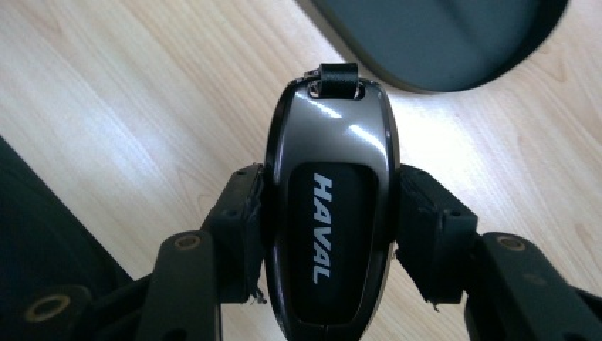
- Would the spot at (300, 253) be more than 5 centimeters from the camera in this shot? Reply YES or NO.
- YES
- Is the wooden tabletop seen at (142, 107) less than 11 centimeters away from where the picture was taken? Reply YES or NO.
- NO
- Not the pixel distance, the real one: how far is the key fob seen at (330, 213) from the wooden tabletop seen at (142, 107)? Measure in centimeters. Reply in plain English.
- Just about 22.2 centimeters.
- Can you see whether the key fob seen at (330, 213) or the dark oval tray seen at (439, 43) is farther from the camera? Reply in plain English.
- That's the dark oval tray.
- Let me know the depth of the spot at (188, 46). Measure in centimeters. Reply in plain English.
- Maybe 24.4 centimeters.
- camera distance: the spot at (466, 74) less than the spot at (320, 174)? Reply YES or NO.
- NO
